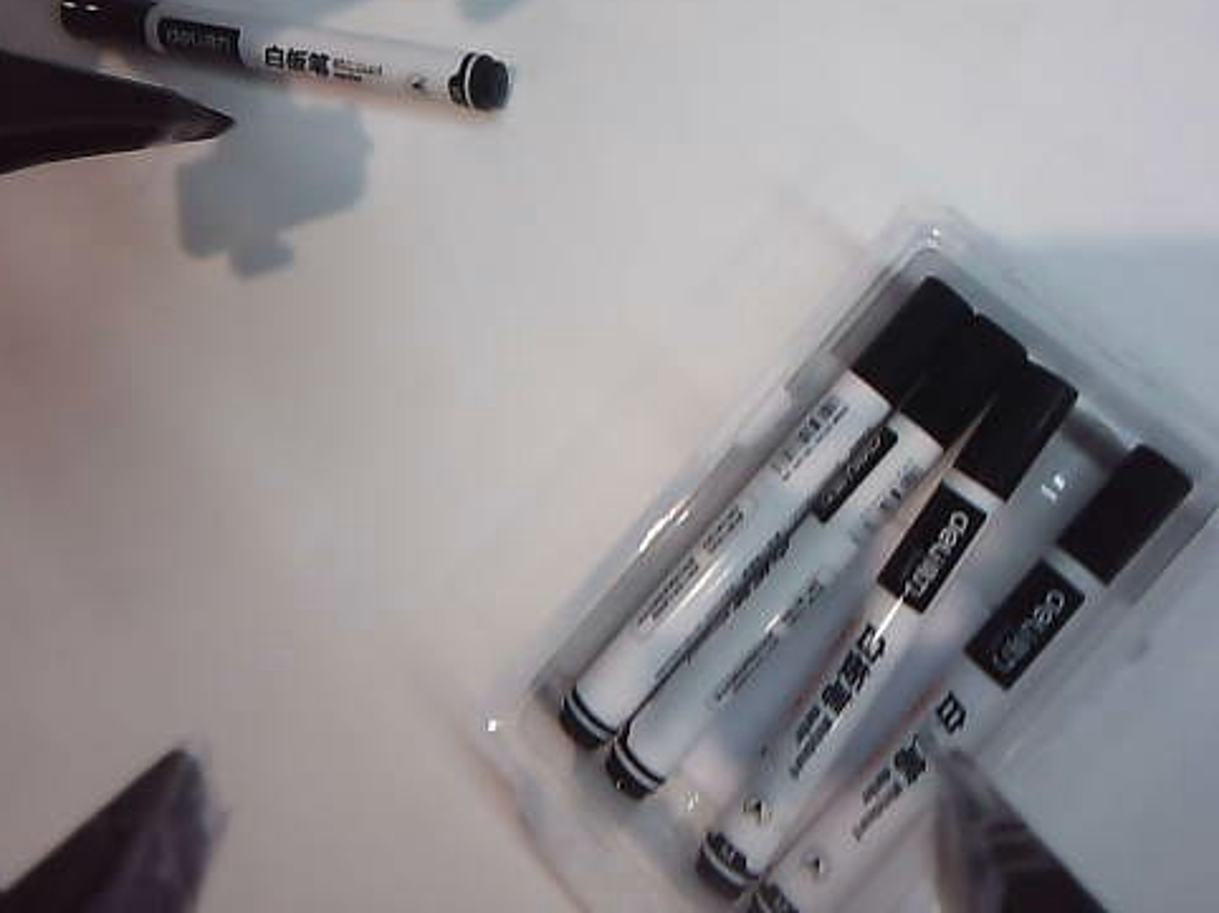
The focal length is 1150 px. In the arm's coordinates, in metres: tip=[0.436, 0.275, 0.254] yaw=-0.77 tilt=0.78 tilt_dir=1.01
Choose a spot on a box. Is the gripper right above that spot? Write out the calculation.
Box: pixel (1068, 453)
Spot straight below the gripper: (797, 619)
Gap right in the image ≈ 0.064 m
Gap up in the image ≈ 0.040 m
Image right, in the arm's axes = (cos(yaw), sin(yaw)) = (cos(-0.77), sin(-0.77)) = (0.718, -0.696)
Image up, in the arm's axes = (-sin(yaw), cos(yaw)) = (0.696, 0.718)
Move = gap right × image right + gap up × image up = 0.064 × (0.718, -0.696) + 0.040 × (0.696, 0.718) = (0.074, -0.016) m
Target = tip + move = (0.436, 0.275) + (0.074, -0.016) = (0.510, 0.259) m
Length of the move = √(0.074² + (-0.016)²) = 0.076 m
Lined up (within 0.02 m)? 0.076 ≥ 0.02, so no
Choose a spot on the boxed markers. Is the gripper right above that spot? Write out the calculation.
Boxed markers: pixel (823, 560)
Spot straight below the gripper: (797, 619)
Gap right in the image ≈ 0.007 m
Gap up in the image ≈ 0.013 m
Image right, in the arm's axes = (cos(yaw), sin(yaw)) = (cos(-0.77), sin(-0.77)) = (0.718, -0.696)
Image up, in the arm's axes = (-sin(yaw), cos(yaw)) = (0.696, 0.718)
Move = gap right × image right + gap up × image up = 0.007 × (0.718, -0.696) + 0.013 × (0.696, 0.718) = (0.014, 0.004) m
Target = tip + move = (0.436, 0.275) + (0.014, 0.004) = (0.450, 0.279) m
Length of the move = √(0.014² + 0.004²) = 0.015 m
Lined up (within 0.02 m)? 0.015 < 0.02, so yes
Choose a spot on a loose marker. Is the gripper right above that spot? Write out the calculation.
Loose marker: pixel (281, 56)
Spot straight below the gripper: (797, 619)
Gap right in the image ≈ -0.150 m
Gap up in the image ≈ 0.153 m
Image right, in the arm's axes = (cos(yaw), sin(yaw)) = (cos(-0.77), sin(-0.77)) = (0.718, -0.696)
Image up, in the arm's axes = (-sin(yaw), cos(yaw)) = (0.696, 0.718)
Move = gap right × image right + gap up × image up = -0.150 × (0.718, -0.696) + 0.153 × (0.696, 0.718) = (-0.001, 0.214) m
Target = tip + move = (0.436, 0.275) + (-0.001, 0.214) = (0.435, 0.489) m
Length of the move = √((-0.001)² + 0.214²) = 0.214 m
Lined up (within 0.02 m)? 0.214 ≥ 0.02, so no
